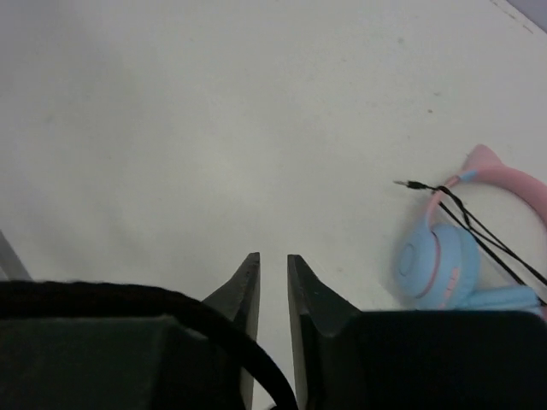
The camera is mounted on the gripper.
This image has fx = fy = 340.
### what depth is the spot at (219, 72) at
1: 3.341 meters 2: 0.430 meters 3: 1.687 meters 4: 0.852 meters
2

### From the camera's point of view, is the spot at (111, 55) more than 0.2 meters away?
1: No 2: Yes
2

### Quick one: depth of the spot at (95, 33)?
1: 0.236 meters 2: 0.125 meters 3: 0.444 meters 4: 0.067 meters
3

### Which is the closer of the two, the spot at (31, 272) or the spot at (424, 16)?
1: the spot at (31, 272) 2: the spot at (424, 16)
1

### Say the depth of the spot at (211, 50).
1: 0.290 meters 2: 0.438 meters 3: 0.128 meters 4: 0.193 meters
2

